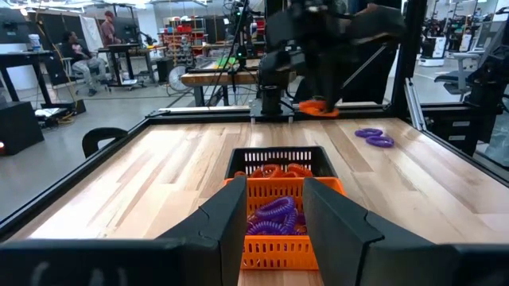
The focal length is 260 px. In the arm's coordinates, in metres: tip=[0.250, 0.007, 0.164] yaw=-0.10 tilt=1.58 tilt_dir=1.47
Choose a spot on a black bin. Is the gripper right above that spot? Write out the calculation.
Black bin: at (250, 158)
Where the gripper would land: below the image
Error right in the image: about -0.029 m
Error up in the image: about 0.332 m
Image right, in the arm's axes = (cos(yaw), sin(yaw)) = (cos(-0.10), sin(-0.10)) = (0.995, -0.100)
Image up, in the arm's axes = (-sin(yaw), cos(yaw)) = (0.100, 0.995)
Move = error right * image right + error up * image up = -0.029 * (0.995, -0.100) + 0.332 * (0.100, 0.995) = (0.004, 0.333) m
New position = tip + move = (0.250, 0.007) + (0.004, 0.333) = (0.254, 0.340) m
Distance to move = sqrt(0.004^2 + 0.333^2) = 0.333 m
Lined up (within 0.02 m)? 0.333 >= 0.02, so no
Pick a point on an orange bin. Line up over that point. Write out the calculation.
Orange bin: at (273, 253)
Where the gripper would land: below the image
Error right in the image: about -0.001 m
Error up in the image: about 0.119 m
Image right, in the arm's axes = (cos(yaw), sin(yaw)) = (cos(-0.10), sin(-0.10)) = (0.995, -0.100)
Image up, in the arm's axes = (-sin(yaw), cos(yaw)) = (0.100, 0.995)
Move = error right * image right + error up * image up = -0.001 * (0.995, -0.100) + 0.119 * (0.100, 0.995) = (0.011, 0.119) m
New position = tip + move = (0.250, 0.007) + (0.011, 0.119) = (0.261, 0.126) m
Distance to move = sqrt(0.011^2 + 0.119^2) = 0.120 m
Lined up already (within 0.02 m)? 0.120 >= 0.02, so no
